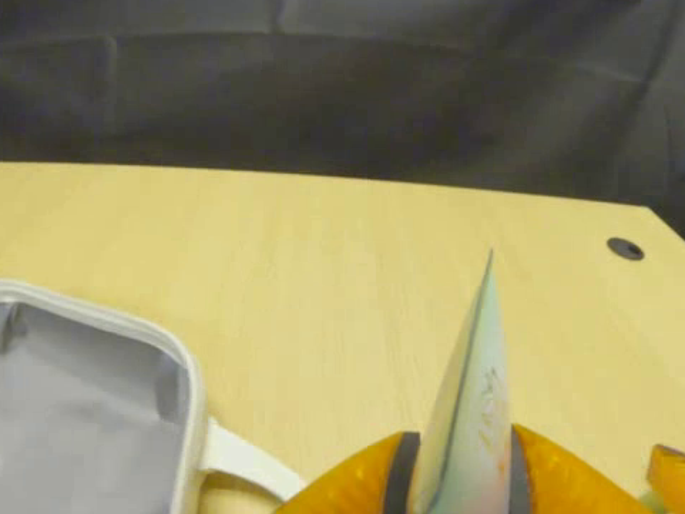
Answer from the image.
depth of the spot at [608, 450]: 284 millimeters
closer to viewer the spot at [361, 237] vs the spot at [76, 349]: the spot at [76, 349]
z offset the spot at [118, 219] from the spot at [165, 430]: 239 millimeters
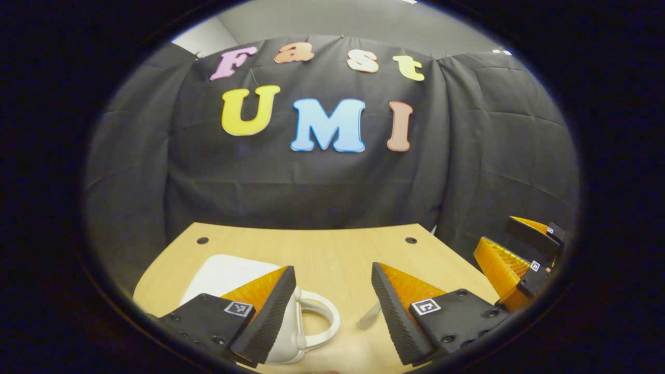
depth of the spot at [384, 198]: 1045 millimeters
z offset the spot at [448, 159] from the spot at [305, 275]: 522 millimeters
